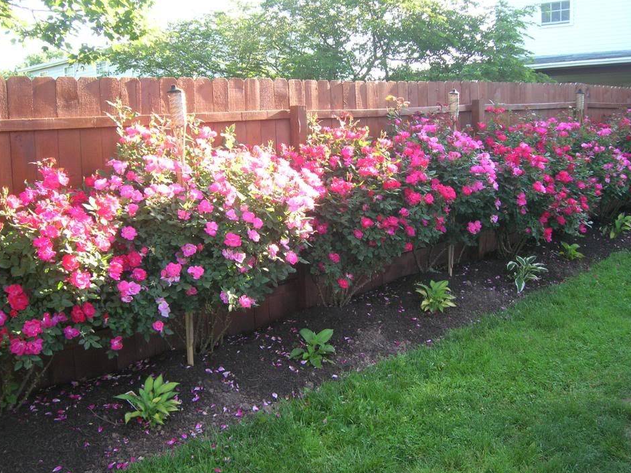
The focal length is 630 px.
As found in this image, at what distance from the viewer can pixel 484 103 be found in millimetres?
6644

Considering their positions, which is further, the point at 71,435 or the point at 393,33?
the point at 393,33

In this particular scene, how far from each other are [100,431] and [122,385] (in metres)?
0.43

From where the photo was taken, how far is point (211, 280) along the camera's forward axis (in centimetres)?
322

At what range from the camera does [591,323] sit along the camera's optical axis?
4.59m

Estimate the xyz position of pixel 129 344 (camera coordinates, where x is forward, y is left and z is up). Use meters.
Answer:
(3.76, 1.11, -0.64)

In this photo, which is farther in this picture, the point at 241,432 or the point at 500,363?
the point at 500,363

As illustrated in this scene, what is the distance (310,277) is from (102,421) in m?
1.99

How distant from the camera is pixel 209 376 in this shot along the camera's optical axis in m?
3.52

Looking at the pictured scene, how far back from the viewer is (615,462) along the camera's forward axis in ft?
9.23

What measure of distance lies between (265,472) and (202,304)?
1.03 m

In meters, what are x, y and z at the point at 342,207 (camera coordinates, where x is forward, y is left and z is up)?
(4.25, -0.19, 0.20)

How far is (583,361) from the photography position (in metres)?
3.93

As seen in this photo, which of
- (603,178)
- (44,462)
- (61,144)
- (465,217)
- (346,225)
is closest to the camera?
(44,462)

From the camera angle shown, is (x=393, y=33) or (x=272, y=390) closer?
(x=272, y=390)

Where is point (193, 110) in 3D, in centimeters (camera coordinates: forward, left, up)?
(399, 77, 80)

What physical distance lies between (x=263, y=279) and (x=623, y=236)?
5.63 metres

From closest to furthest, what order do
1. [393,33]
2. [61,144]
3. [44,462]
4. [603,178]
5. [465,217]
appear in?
1. [44,462]
2. [61,144]
3. [465,217]
4. [603,178]
5. [393,33]

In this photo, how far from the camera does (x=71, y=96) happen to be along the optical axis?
3.40 meters

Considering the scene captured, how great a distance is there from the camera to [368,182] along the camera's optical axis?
4400mm

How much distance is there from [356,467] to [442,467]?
0.39 m

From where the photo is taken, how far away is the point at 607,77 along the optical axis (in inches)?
664

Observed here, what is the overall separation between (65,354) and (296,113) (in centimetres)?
224
